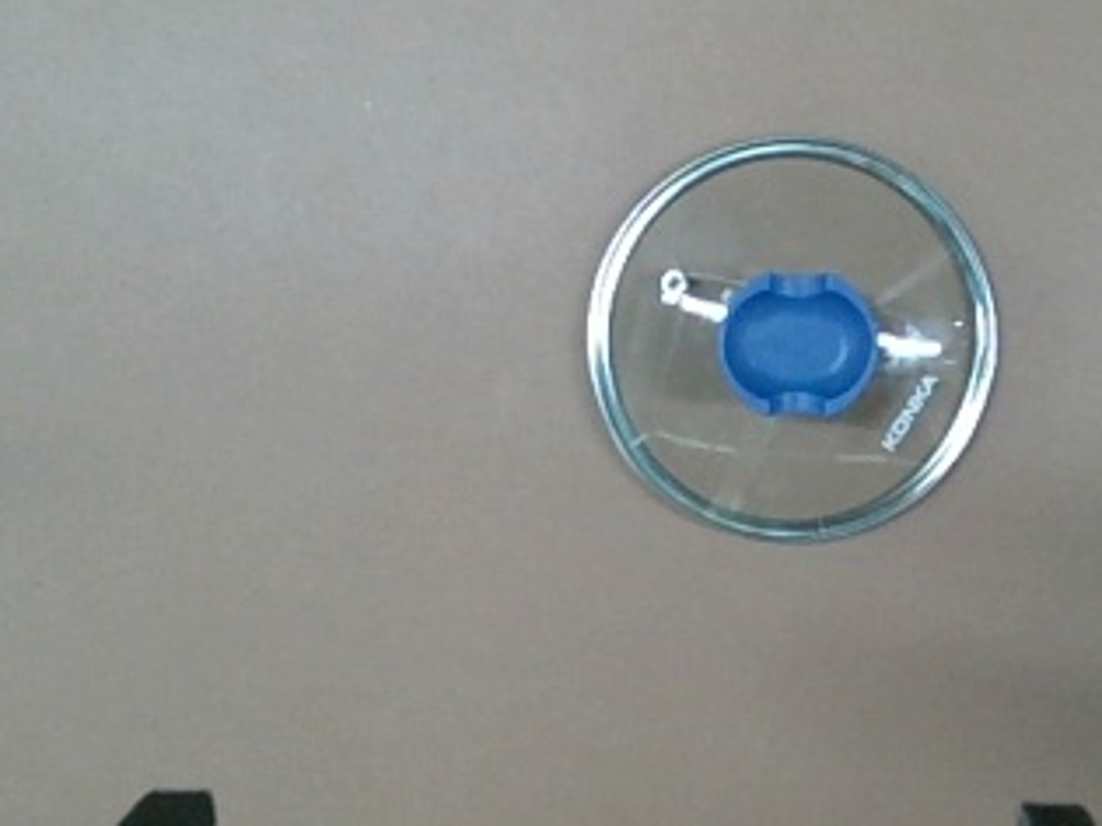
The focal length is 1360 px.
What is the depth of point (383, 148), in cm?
58.4
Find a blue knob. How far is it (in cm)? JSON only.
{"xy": [799, 344], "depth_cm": 53.1}
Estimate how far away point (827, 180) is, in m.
0.581
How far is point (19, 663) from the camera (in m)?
0.596
